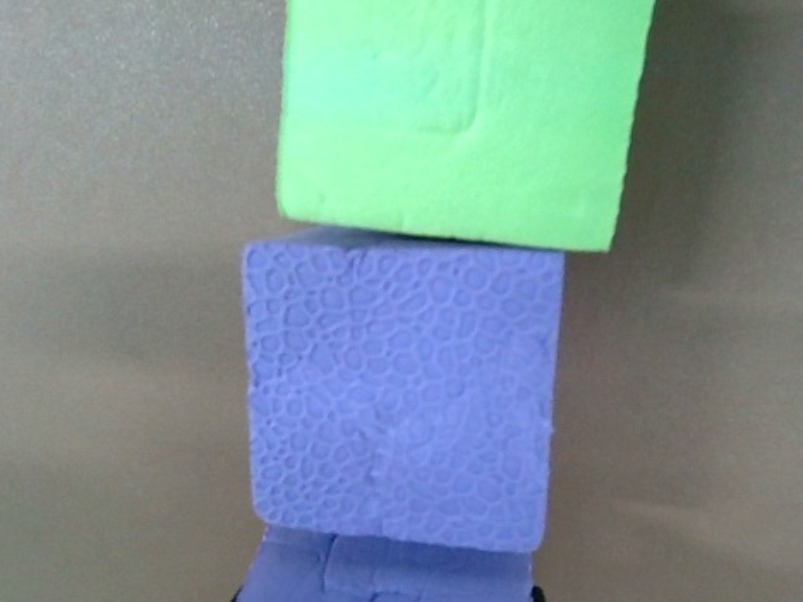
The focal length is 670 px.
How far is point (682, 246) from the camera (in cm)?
16.2
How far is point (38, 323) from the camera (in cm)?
19.8
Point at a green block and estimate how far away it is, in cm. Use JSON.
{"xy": [458, 100], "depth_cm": 10.7}
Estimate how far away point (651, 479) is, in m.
0.180
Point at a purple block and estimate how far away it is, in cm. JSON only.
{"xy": [402, 354], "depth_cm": 12.1}
